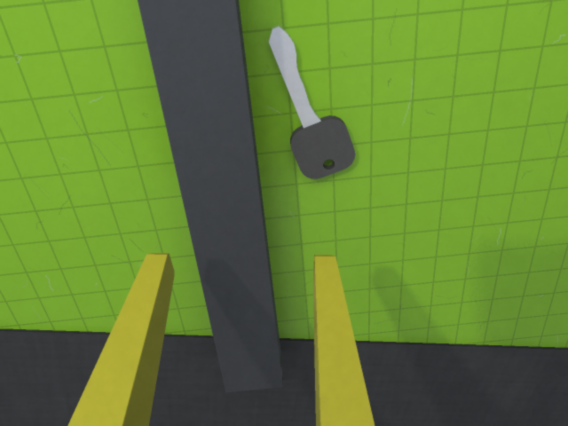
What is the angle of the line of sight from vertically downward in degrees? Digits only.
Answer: 33
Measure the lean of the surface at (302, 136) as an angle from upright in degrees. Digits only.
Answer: 89
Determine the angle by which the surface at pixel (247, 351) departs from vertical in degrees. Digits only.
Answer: 90
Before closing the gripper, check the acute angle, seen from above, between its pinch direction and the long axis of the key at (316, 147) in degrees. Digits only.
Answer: 68
